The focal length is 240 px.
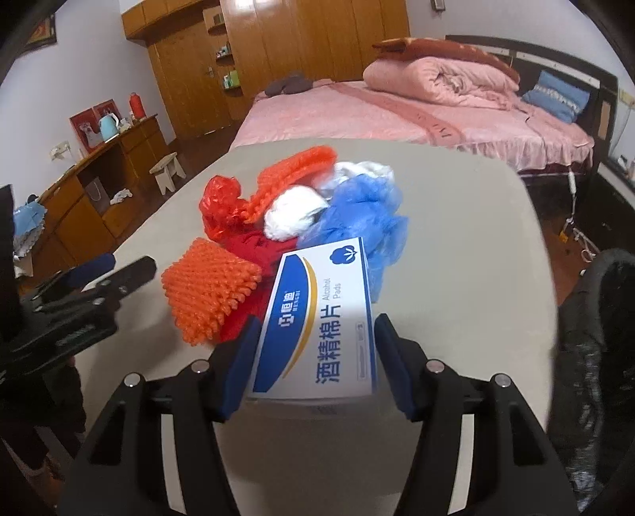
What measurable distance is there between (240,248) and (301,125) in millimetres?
665

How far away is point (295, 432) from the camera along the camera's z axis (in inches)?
4.60

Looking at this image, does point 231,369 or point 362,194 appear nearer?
point 231,369

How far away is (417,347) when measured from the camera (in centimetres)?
8.3

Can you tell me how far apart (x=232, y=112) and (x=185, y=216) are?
10.582 feet

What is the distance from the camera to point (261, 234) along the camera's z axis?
221 millimetres

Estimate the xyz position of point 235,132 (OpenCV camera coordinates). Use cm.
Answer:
(-106.6, -164.0, 268.3)

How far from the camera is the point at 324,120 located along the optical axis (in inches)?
28.18

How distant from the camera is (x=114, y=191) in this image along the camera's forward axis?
4.316ft

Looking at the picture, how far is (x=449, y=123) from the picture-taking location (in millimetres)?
630

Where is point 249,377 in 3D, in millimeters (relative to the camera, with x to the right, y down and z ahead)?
(-30, 50, 92)

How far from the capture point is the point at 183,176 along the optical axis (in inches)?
73.23

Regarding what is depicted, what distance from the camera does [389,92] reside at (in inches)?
39.82

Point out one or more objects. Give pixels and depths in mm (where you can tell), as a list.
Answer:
- red bag [222, 203]: 201 mm
- black trash bag [595, 318]
- blue plastic bag [365, 206]: 195 mm
- grey table [457, 238]: 201 mm
- white wad [294, 210]: 206 mm
- orange foam net [206, 290]

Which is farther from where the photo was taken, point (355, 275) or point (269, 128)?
point (269, 128)

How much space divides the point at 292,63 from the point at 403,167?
9.808ft

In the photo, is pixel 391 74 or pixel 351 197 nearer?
pixel 351 197

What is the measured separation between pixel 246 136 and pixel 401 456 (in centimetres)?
85.8
